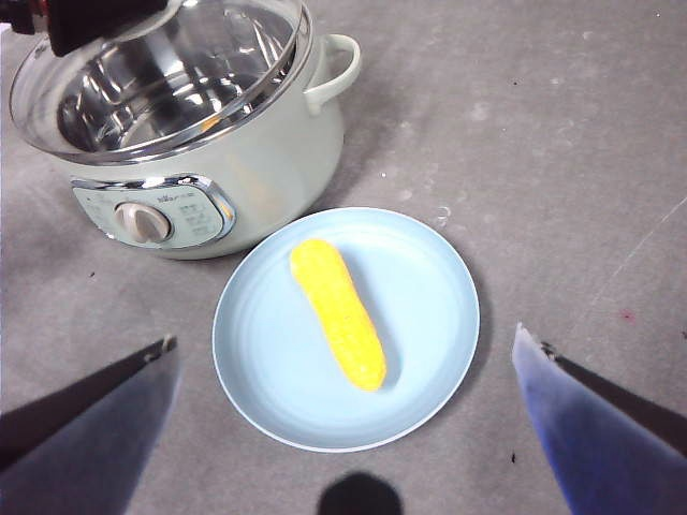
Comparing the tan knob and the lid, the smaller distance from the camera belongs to the tan knob.
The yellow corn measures 3.3 cm across.
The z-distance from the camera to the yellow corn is 36.8 cm.
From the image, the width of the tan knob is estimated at 3.9 cm.
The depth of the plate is 36.1 cm.
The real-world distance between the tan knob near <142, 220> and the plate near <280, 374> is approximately 15.4 cm.
